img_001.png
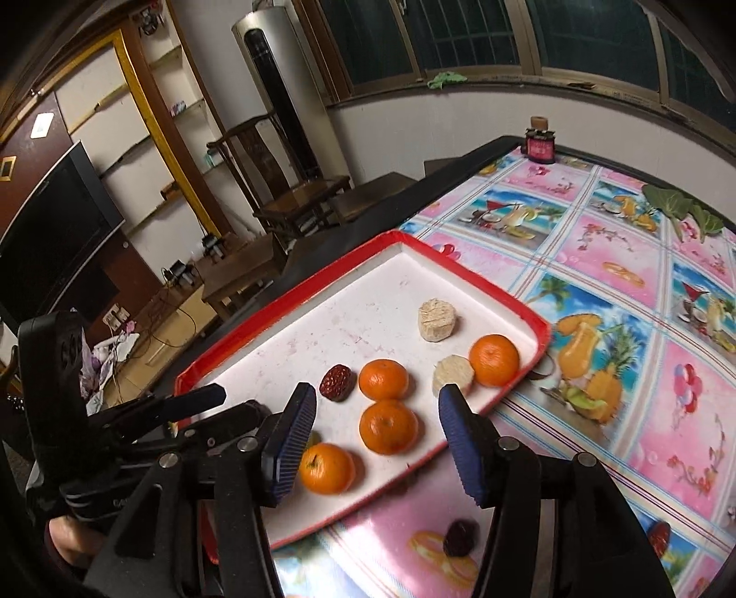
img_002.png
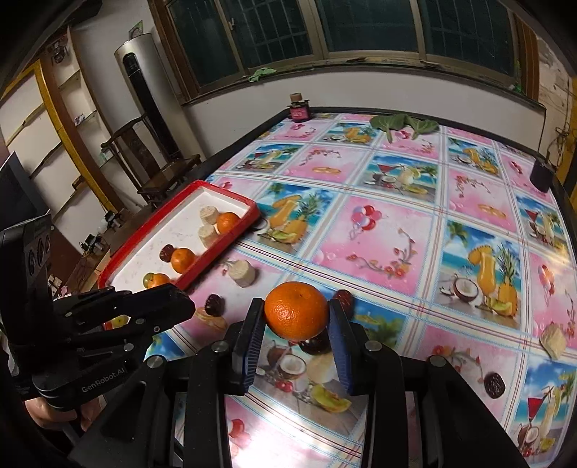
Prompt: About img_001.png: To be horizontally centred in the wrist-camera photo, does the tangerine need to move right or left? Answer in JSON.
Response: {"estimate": "left"}

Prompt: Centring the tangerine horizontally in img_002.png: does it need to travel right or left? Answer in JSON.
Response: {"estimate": "right"}

